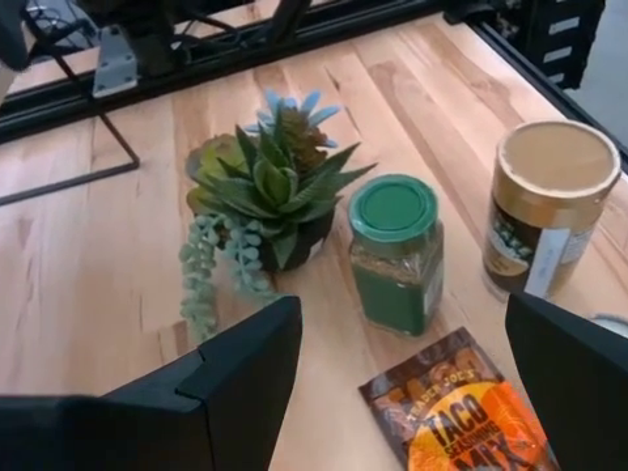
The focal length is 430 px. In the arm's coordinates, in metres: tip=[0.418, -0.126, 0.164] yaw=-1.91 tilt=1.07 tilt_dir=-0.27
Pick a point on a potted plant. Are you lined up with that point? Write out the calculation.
Potted plant: at (270, 185)
Where the gripper would land if lowered vertically: (428, 468)
Offset right in the image: about -0.077 m
Offset up in the image: about 0.129 m
Image right, in the arm's axes = (cos(yaw), sin(yaw)) = (cos(-1.91), sin(-1.91)) = (-0.333, -0.943)
Image up, in the arm's axes = (-sin(yaw), cos(yaw)) = (0.943, -0.333)
Move = offset right * image right + offset up * image up = -0.077 * (-0.333, -0.943) + 0.129 * (0.943, -0.333) = (0.147, 0.030) m
New position = tip + move = (0.418, -0.126) + (0.147, 0.030) = (0.565, -0.096) m
Length of the move = sqrt(0.147^2 + 0.030^2) = 0.150 m
Lined up (within 0.02 m)? 0.150 >= 0.02, so no
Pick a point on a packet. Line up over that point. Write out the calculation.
Packet: at (472, 419)
Where the gripper would land if lowered vertically: (428, 468)
Offset right in the image: about 0.027 m
Offset up in the image: about 0.023 m
Image right, in the arm's axes = (cos(yaw), sin(yaw)) = (cos(-1.91), sin(-1.91)) = (-0.333, -0.943)
Image up, in the arm's axes = (-sin(yaw), cos(yaw)) = (0.943, -0.333)
Move = offset right * image right + offset up * image up = 0.027 * (-0.333, -0.943) + 0.023 * (0.943, -0.333) = (0.013, -0.033) m
New position = tip + move = (0.418, -0.126) + (0.013, -0.033) = (0.431, -0.159) m
Length of the move = sqrt(0.013^2 + (-0.033)^2) = 0.035 m
Lined up before the move (within 0.02 m)? 0.035 >= 0.02, so no
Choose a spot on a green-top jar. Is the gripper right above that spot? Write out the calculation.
Green-top jar: at (394, 253)
Where the gripper would land if lowered vertically: (428, 468)
Offset right in the image: about -0.008 m
Offset up in the image: about 0.076 m
Image right, in the arm's axes = (cos(yaw), sin(yaw)) = (cos(-1.91), sin(-1.91)) = (-0.333, -0.943)
Image up, in the arm's axes = (-sin(yaw), cos(yaw)) = (0.943, -0.333)
Move = offset right * image right + offset up * image up = -0.008 * (-0.333, -0.943) + 0.076 * (0.943, -0.333) = (0.074, -0.018) m
New position = tip + move = (0.418, -0.126) + (0.074, -0.018) = (0.492, -0.144) m
Length of the move = sqrt(0.074^2 + (-0.018)^2) = 0.076 m
Lined up (within 0.02 m)? 0.076 >= 0.02, so no
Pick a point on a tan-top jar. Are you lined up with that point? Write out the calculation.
Tan-top jar: at (551, 202)
Where the gripper would land if lowered vertically: (428, 468)
Offset right in the image: about 0.070 m
Offset up in the image: about 0.089 m
Image right, in the arm's axes = (cos(yaw), sin(yaw)) = (cos(-1.91), sin(-1.91)) = (-0.333, -0.943)
Image up, in the arm's axes = (-sin(yaw), cos(yaw)) = (0.943, -0.333)
Move = offset right * image right + offset up * image up = 0.070 * (-0.333, -0.943) + 0.089 * (0.943, -0.333) = (0.061, -0.096) m
New position = tip + move = (0.418, -0.126) + (0.061, -0.096) = (0.479, -0.222) m
Length of the move = sqrt(0.061^2 + (-0.096)^2) = 0.114 m
Lined up (within 0.02 m)? 0.114 >= 0.02, so no
